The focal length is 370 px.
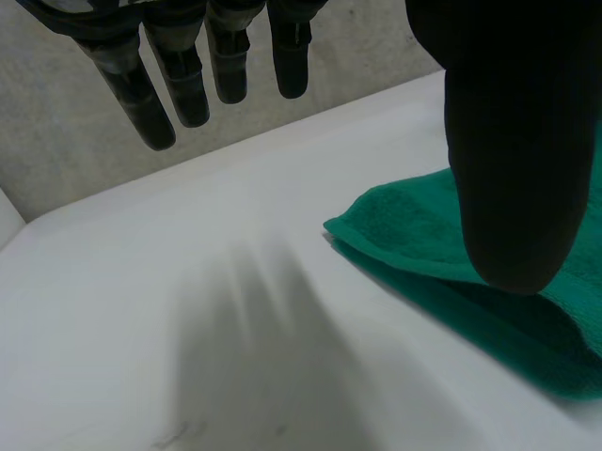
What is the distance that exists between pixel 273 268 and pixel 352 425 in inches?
5.61

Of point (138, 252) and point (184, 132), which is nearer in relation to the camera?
point (138, 252)

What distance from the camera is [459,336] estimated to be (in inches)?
7.01

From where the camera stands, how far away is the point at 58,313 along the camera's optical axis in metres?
0.307

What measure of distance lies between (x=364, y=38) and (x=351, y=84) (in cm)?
8.4

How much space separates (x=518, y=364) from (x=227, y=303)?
0.569ft

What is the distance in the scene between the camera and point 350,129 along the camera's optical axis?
56.7 centimetres

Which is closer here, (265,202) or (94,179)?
(265,202)

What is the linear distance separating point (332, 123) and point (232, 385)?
0.512 meters

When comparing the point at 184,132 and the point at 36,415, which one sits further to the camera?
the point at 184,132

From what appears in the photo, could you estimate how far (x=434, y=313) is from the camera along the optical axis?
195mm

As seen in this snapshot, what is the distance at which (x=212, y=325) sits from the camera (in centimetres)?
23.7

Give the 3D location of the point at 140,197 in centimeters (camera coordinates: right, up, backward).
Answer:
(-24.0, 4.6, -54.9)

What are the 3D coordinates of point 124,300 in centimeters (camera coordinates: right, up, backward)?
(-14.2, -5.7, -29.4)

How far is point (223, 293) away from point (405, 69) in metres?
0.653

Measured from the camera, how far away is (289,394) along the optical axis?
0.571 feet

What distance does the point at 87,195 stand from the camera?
2.118 feet

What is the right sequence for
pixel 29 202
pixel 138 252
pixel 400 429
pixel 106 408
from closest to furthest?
pixel 400 429 < pixel 106 408 < pixel 138 252 < pixel 29 202

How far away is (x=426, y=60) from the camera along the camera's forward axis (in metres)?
0.743

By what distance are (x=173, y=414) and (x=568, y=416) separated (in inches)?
6.68

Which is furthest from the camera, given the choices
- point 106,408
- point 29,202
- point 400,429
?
point 29,202

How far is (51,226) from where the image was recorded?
0.549 metres

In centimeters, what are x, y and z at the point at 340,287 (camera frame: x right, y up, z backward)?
(2.5, -3.8, -23.5)
